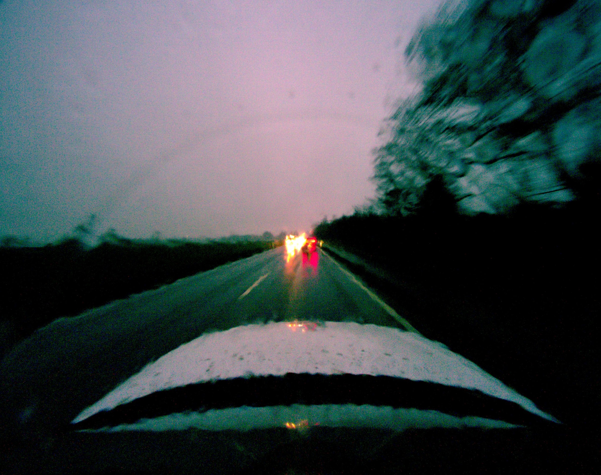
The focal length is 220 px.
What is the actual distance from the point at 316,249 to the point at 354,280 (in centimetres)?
1750

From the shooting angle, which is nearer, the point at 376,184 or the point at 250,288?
the point at 250,288

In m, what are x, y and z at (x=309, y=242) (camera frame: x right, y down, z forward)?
(0.56, 0.69, 25.50)

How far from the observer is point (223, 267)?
13340 mm

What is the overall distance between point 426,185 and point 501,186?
135 inches

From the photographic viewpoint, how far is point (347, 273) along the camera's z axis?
9317mm

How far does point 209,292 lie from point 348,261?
382 inches

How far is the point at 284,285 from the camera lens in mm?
7084

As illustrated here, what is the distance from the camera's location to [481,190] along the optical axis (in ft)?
34.3

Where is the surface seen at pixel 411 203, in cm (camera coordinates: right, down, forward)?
(647, -193, 1363)

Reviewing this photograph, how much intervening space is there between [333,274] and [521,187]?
8.62m

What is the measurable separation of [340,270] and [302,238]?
14.8 meters

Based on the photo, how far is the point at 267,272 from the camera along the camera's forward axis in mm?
9911

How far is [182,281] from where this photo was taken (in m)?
9.24

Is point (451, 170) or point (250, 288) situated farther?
point (451, 170)

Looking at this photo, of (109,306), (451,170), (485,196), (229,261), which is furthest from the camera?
(229,261)

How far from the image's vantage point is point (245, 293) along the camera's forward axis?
20.6ft

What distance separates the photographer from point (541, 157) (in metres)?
7.59

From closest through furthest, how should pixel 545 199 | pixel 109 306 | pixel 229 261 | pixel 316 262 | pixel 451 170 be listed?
pixel 109 306 < pixel 451 170 < pixel 545 199 < pixel 229 261 < pixel 316 262

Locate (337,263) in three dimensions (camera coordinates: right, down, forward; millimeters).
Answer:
(1861, 1514, 12652)

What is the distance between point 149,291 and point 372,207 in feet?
103

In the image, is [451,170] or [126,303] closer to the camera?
[126,303]

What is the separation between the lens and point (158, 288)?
778 centimetres
